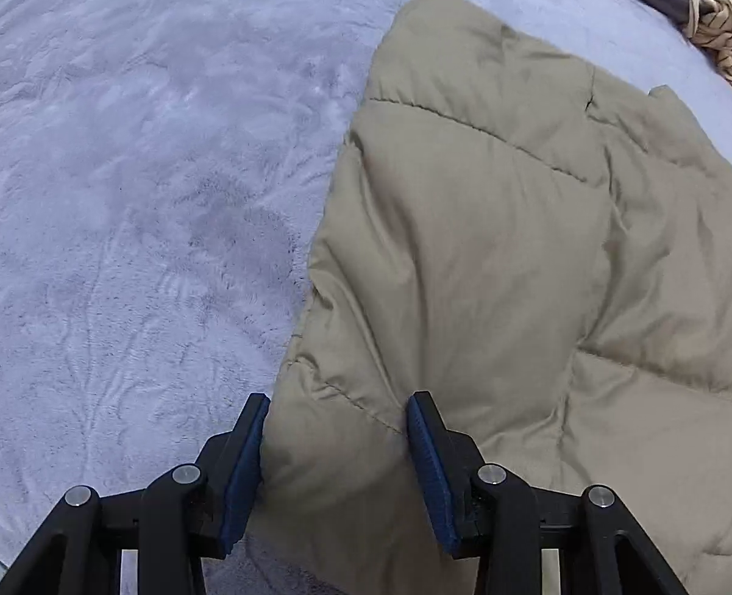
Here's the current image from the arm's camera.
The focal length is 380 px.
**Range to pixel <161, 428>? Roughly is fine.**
approx. 12 cm

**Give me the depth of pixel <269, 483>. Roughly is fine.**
approx. 10 cm

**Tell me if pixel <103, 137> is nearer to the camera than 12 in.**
yes

